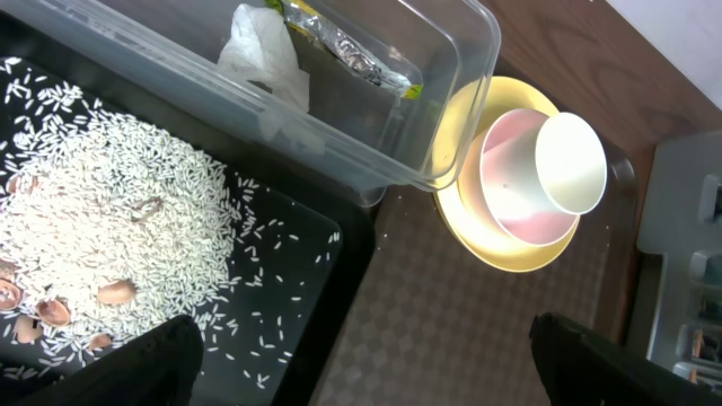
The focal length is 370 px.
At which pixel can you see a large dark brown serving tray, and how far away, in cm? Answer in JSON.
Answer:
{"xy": [474, 327], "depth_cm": 33.1}

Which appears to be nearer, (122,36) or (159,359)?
(159,359)

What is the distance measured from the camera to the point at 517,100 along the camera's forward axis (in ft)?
1.21

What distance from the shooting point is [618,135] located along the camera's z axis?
447 millimetres

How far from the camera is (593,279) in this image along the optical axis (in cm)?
40.0

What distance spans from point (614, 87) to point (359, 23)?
35.3 centimetres

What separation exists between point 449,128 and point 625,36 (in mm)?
406

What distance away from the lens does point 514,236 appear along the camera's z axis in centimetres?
29.4

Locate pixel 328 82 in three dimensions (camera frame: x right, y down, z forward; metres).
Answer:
(-0.028, -0.096, 0.289)

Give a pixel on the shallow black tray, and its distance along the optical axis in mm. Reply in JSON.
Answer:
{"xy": [327, 281], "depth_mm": 282}

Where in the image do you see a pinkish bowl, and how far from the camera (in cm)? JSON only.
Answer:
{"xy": [543, 229], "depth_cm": 31.1}

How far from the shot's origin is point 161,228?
241 millimetres

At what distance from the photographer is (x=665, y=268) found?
38.1cm

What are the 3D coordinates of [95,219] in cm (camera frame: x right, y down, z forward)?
(-16.8, 0.9, 22.7)

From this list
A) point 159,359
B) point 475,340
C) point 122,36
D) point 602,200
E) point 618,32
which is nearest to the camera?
point 159,359

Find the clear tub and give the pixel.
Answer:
(337, 169)

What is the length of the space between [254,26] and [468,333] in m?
0.30

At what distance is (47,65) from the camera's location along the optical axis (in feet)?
0.73

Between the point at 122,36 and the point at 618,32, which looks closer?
the point at 122,36

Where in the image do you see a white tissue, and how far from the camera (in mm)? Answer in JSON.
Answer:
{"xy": [265, 51], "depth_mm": 253}

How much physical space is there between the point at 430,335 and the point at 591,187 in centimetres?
17.6

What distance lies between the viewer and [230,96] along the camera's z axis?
0.606ft

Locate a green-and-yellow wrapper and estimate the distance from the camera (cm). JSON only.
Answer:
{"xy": [351, 51], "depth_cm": 26.1}
